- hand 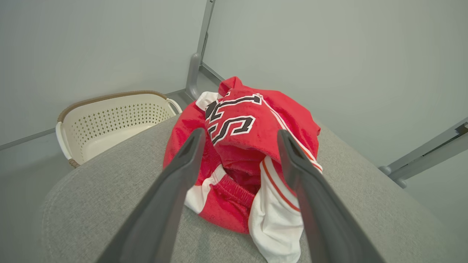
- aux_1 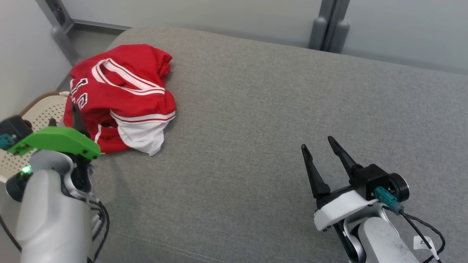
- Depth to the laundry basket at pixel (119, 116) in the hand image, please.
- Approx. 59.9 cm
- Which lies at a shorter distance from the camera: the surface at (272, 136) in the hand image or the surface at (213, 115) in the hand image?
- The surface at (272, 136) in the hand image
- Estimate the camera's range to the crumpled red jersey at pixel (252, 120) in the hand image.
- Approx. 17.3 cm
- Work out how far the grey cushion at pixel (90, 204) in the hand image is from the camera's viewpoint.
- Approx. 19.5 cm
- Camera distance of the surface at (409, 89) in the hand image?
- Approx. 51.3 cm
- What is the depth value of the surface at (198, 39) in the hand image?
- Approx. 61.8 cm
